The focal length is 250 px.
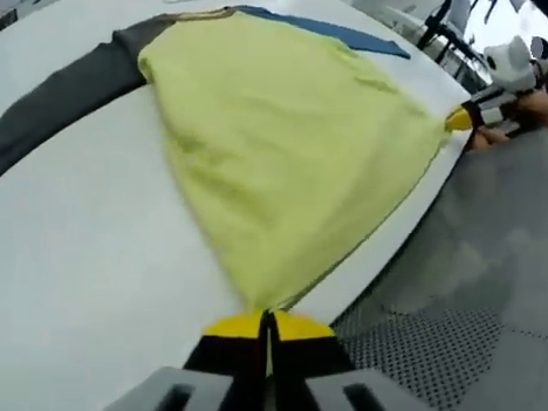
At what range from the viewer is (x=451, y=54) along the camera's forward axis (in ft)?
4.445

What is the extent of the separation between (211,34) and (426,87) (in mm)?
424

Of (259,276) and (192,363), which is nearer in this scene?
(192,363)

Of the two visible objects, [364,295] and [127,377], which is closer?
[127,377]

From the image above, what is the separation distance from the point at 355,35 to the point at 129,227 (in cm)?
56.2

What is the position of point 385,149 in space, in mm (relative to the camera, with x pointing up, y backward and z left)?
(57, -227, -113)

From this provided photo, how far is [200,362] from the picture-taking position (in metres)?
0.070

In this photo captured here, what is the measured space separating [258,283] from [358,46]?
18.79 inches

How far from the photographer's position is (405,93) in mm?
330

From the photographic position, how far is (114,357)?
0.096 meters

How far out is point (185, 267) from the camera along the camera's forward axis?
134mm

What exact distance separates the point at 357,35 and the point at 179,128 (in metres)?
0.497

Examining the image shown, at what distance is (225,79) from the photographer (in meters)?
0.219

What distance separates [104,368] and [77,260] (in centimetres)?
6.8

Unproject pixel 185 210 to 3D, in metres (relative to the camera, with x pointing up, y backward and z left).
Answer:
(-0.003, -0.151, 0.056)

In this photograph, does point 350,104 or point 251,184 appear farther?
point 350,104

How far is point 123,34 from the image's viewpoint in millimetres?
233

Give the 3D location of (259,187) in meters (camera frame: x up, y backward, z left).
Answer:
(0.012, -0.167, 0.010)

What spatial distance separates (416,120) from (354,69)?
0.114 metres

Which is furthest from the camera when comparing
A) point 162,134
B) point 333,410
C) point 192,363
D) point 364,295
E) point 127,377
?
point 162,134

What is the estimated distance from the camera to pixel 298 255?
15.1cm

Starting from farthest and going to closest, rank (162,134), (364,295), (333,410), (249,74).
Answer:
(249,74)
(162,134)
(364,295)
(333,410)

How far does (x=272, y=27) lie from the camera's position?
0.324m
